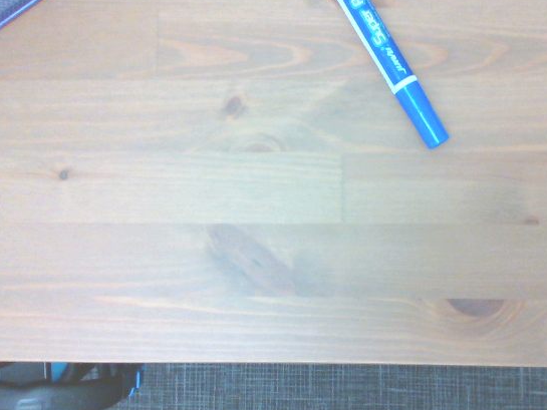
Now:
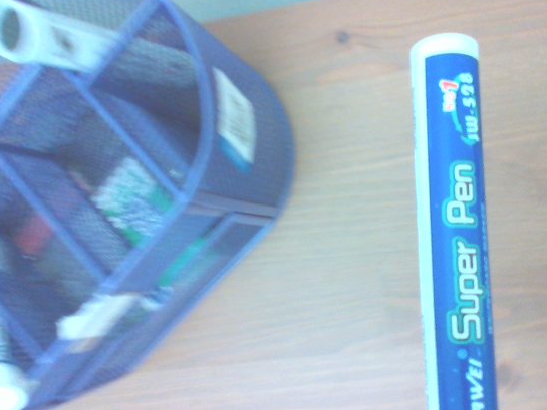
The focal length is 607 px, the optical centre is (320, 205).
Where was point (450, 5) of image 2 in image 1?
out of view
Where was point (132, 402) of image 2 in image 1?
out of view
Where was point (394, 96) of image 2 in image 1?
out of view
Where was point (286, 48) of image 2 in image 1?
out of view
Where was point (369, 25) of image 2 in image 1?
out of view
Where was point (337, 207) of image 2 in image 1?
out of view
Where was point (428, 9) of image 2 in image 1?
out of view
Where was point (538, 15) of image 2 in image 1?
out of view
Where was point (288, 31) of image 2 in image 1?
out of view
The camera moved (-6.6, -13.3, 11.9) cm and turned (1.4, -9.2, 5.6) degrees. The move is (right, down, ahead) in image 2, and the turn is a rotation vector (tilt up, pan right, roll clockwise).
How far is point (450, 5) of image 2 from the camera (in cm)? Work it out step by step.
Match in image 1: out of view, so can't triangulate
Estimated depth: about 27.2 cm
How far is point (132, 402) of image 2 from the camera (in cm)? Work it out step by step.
Match in image 1: out of view, so can't triangulate
Estimated depth: about 30.5 cm
